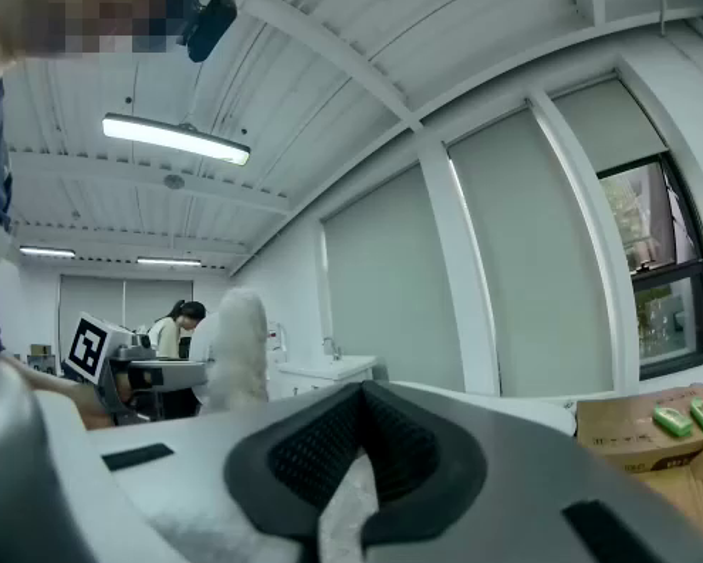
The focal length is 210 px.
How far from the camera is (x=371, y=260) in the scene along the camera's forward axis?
2.113m

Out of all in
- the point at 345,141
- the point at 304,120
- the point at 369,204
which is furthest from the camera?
the point at 369,204

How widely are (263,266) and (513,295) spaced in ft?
12.078

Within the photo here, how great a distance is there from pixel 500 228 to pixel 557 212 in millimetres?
400

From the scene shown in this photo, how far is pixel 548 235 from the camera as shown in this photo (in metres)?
1.043

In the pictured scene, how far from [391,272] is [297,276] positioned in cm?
141.1

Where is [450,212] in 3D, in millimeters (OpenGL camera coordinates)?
(714, 496, -1408)

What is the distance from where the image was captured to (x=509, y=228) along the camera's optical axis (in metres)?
1.236

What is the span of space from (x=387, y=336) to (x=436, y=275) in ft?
2.396

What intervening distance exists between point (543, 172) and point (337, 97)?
1.620 meters

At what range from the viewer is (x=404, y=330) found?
1814mm

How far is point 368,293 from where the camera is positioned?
2.122 meters

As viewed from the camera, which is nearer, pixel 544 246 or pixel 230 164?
pixel 544 246

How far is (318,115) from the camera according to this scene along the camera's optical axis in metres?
1.525

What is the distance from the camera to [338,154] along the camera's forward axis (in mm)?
2001

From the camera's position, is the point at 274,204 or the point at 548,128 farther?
the point at 274,204

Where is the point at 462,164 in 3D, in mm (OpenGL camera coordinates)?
(886, 949, -1467)

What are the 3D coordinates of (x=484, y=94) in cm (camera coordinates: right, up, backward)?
(97.4, 139.6, -110.5)

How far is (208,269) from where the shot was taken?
4.437 meters

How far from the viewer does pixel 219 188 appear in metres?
2.078

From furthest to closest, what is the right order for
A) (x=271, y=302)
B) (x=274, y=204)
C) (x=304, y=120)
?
(x=271, y=302)
(x=274, y=204)
(x=304, y=120)

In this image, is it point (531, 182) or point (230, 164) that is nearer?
point (531, 182)

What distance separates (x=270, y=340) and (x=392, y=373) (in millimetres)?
1907
